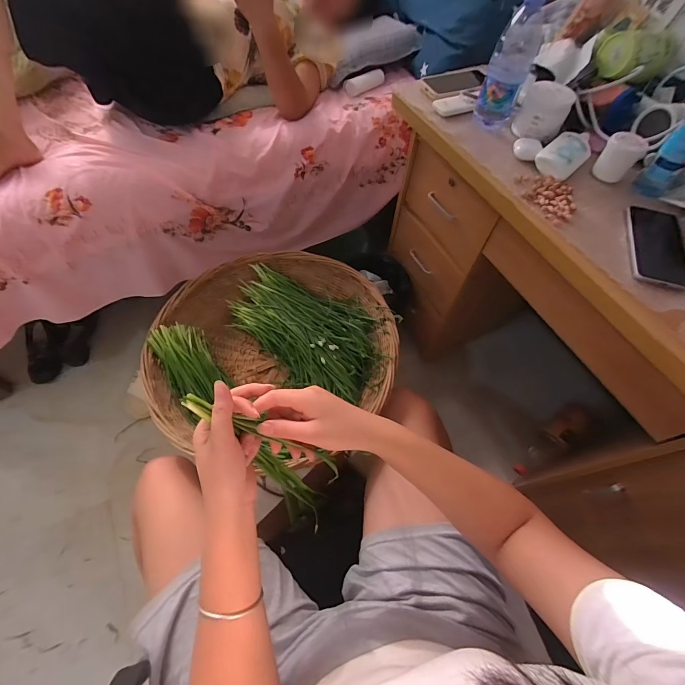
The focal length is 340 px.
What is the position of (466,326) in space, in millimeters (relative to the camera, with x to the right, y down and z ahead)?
(546, -71, 1514)

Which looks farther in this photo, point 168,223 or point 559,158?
point 168,223

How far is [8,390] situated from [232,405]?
1266mm

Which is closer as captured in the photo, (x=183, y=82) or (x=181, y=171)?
(x=181, y=171)

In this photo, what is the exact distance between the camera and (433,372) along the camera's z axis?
1271mm

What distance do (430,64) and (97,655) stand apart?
5.908 feet

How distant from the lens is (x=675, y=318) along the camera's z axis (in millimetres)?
434

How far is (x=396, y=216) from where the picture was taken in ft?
3.358

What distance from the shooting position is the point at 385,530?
540mm

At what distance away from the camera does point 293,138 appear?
917 mm

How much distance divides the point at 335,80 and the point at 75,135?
2.425 feet

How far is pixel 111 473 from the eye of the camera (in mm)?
1023

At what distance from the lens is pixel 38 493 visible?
985mm

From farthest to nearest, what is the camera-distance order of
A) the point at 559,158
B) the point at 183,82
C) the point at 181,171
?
the point at 183,82, the point at 181,171, the point at 559,158

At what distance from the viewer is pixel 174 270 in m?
1.004

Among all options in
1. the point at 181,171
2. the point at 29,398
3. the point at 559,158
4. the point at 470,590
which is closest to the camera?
the point at 470,590

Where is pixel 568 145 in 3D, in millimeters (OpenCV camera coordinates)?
(375, -328, 572)

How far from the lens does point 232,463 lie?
0.341m

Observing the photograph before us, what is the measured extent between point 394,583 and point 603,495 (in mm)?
543

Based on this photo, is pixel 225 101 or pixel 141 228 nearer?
pixel 141 228

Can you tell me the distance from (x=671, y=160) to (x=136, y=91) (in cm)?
124.2

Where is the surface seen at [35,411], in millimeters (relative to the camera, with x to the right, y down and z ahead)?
(-1013, 228, 1137)

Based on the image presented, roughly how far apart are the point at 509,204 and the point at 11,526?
144.9cm
